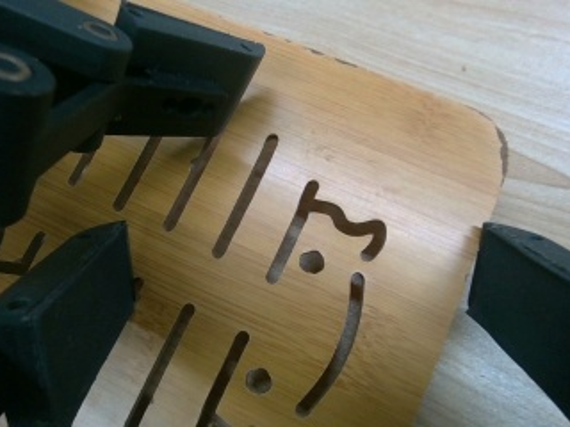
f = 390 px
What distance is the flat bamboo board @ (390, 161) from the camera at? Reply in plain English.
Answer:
The depth at the flat bamboo board @ (390, 161) is 0.092m.
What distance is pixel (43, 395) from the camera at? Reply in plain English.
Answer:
The depth at pixel (43, 395) is 0.055m.
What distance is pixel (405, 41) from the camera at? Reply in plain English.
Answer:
The depth at pixel (405, 41) is 0.142m.
